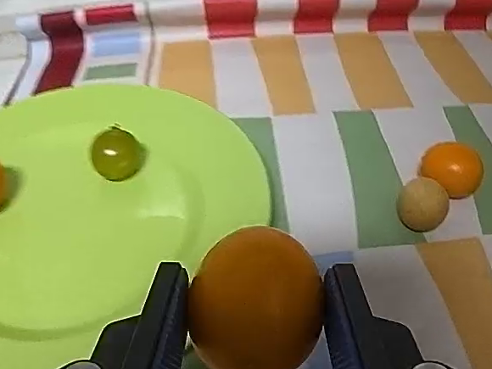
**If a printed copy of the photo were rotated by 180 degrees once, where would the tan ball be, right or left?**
left

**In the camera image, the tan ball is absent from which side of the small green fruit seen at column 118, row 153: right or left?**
left

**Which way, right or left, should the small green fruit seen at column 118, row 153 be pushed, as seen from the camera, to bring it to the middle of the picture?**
right

